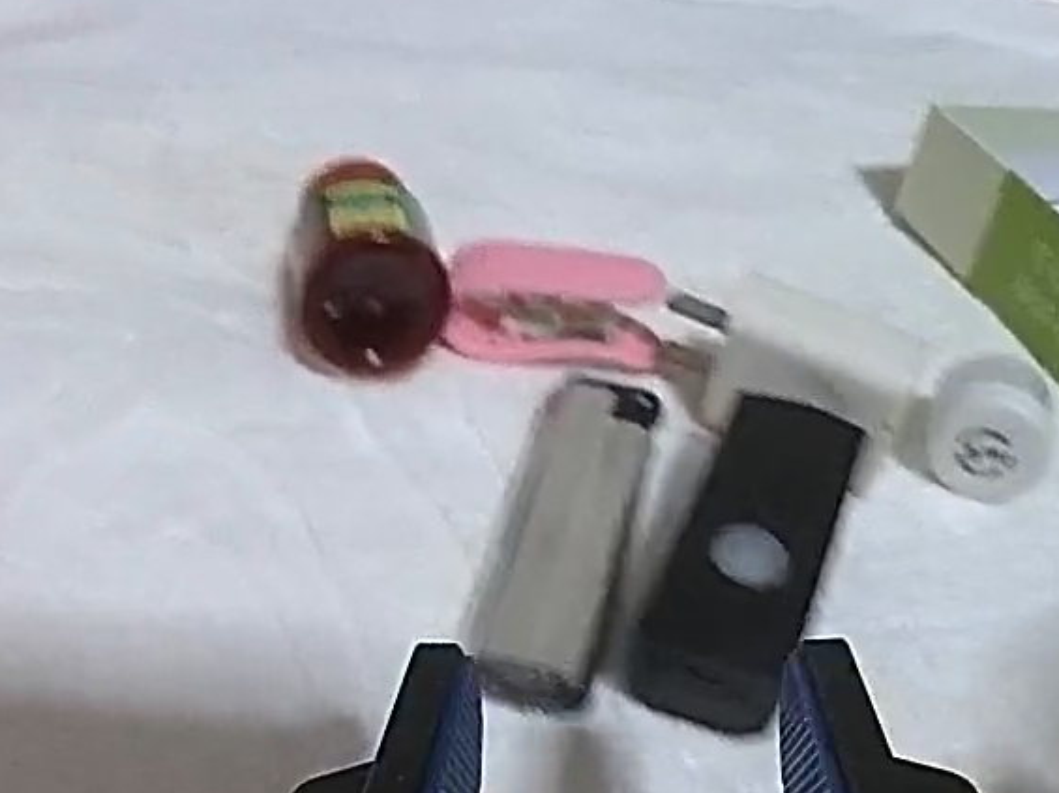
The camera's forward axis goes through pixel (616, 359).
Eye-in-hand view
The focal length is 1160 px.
Q: What are the camera-frame x, y, z coordinates of the silver lighter, in centimeters? The axes are x right, y down, z forward.
A: (-1.2, 3.7, 19.0)
Q: position of the pink clip wrt camera, x right, y down, z forward, units centimeters?
A: (-2.0, -1.6, 24.3)
